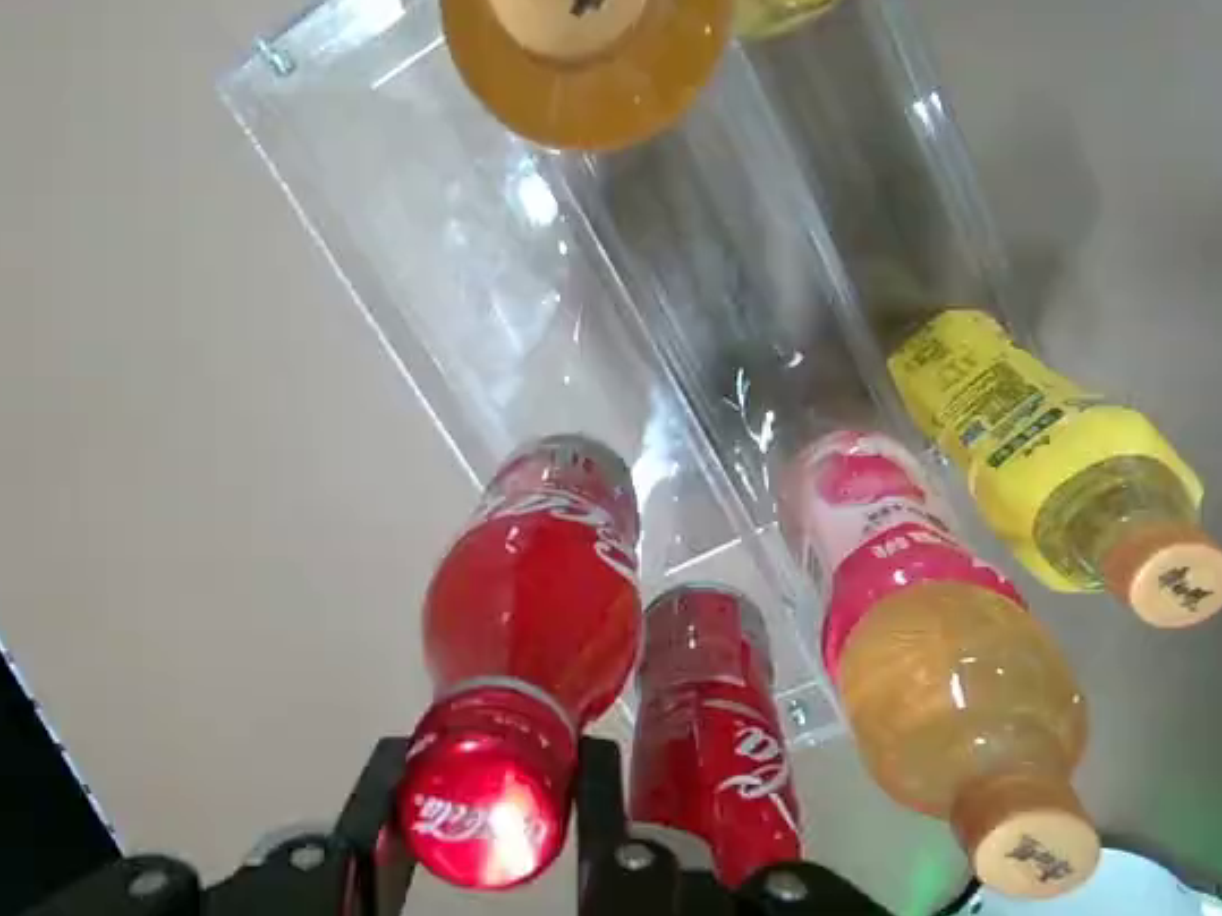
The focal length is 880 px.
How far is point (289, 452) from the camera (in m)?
0.517
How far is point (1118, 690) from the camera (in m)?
0.526
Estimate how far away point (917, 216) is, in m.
0.426
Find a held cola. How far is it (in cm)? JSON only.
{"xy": [531, 620], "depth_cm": 16.8}
